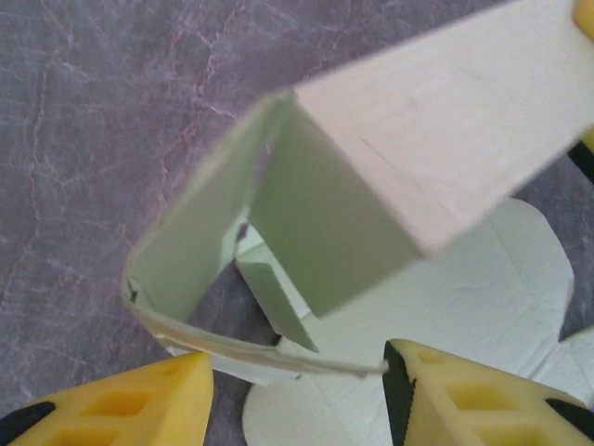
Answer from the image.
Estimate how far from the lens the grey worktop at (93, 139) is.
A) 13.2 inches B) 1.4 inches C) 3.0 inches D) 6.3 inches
D) 6.3 inches
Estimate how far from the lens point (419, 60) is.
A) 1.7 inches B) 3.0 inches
B) 3.0 inches
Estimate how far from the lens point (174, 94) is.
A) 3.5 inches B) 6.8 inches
B) 6.8 inches
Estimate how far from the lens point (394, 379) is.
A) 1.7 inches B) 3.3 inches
B) 3.3 inches
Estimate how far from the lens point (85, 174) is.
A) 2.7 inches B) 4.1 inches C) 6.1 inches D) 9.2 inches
C) 6.1 inches
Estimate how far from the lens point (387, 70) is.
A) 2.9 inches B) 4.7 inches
A) 2.9 inches
